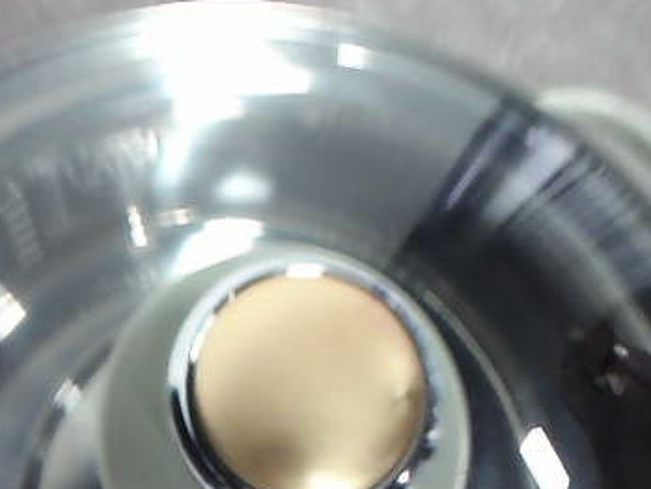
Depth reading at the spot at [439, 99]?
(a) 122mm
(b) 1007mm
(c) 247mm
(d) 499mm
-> c
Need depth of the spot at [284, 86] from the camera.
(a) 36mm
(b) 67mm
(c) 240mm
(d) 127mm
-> c
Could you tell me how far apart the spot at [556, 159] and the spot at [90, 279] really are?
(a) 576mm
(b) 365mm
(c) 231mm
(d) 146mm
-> d
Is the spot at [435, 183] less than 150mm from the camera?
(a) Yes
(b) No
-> b
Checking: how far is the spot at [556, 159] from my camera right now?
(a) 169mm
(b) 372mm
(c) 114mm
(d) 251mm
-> d
